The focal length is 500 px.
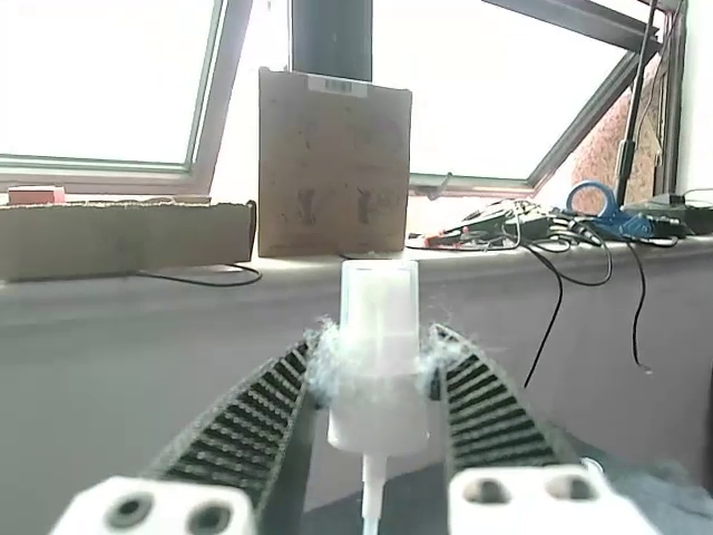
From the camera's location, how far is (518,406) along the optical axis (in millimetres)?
99

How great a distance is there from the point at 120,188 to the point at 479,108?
2.870 feet

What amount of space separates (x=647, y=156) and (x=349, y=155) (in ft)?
3.474

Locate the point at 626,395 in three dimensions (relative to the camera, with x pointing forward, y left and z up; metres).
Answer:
(0.959, -0.513, -0.242)

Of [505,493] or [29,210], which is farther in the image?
[29,210]

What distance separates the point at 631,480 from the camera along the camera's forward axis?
2.058 feet

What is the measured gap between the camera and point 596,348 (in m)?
0.881

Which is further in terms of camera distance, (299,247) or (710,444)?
(710,444)

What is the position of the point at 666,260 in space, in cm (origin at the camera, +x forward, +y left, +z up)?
(100.7, -61.8, 1.5)

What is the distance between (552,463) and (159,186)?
35.09 inches

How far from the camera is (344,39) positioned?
0.756m

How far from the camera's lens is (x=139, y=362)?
1.434 ft

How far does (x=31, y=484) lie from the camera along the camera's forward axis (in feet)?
1.304

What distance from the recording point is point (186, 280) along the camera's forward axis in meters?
0.422

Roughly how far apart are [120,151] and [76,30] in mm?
187

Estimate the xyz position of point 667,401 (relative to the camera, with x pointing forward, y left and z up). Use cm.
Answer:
(107.7, -66.4, -28.6)

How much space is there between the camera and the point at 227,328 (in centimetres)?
48.0

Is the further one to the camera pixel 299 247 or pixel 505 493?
pixel 299 247

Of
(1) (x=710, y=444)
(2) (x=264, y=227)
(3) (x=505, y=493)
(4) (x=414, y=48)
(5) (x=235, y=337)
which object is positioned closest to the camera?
(3) (x=505, y=493)

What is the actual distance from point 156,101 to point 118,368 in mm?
579

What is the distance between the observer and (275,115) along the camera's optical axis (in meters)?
0.519

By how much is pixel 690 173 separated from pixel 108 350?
1.327 m

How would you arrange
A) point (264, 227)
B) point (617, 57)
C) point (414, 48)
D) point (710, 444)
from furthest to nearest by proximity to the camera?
point (617, 57) → point (710, 444) → point (414, 48) → point (264, 227)
